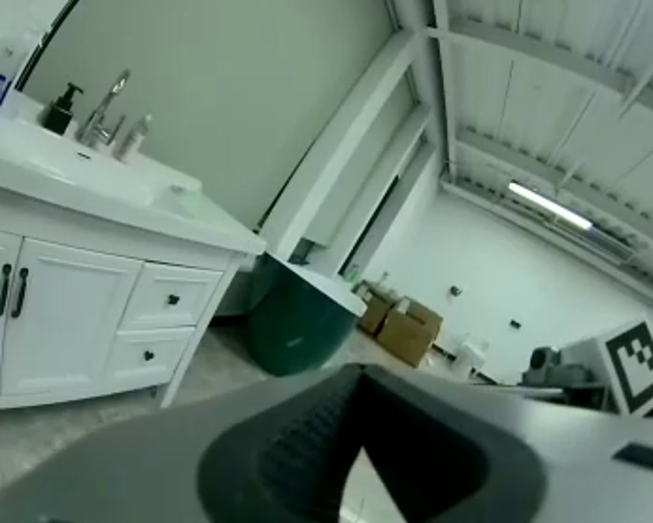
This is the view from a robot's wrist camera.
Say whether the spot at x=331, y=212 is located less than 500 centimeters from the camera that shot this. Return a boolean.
true
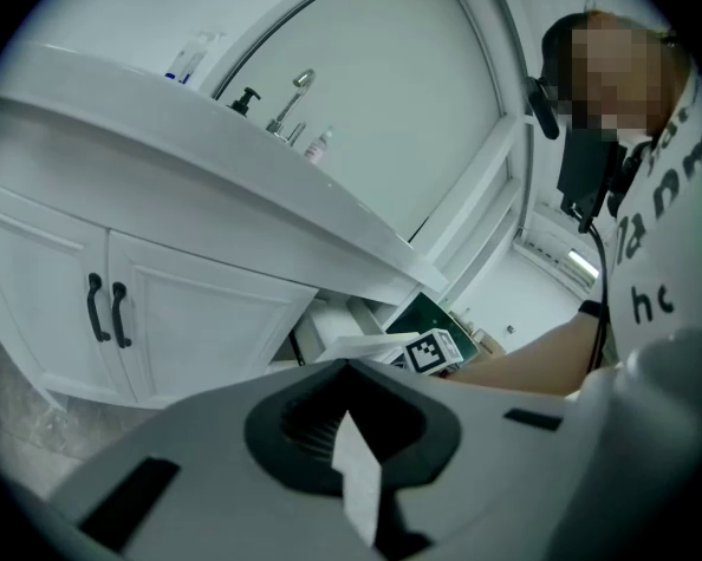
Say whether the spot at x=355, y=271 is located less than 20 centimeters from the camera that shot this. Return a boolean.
false
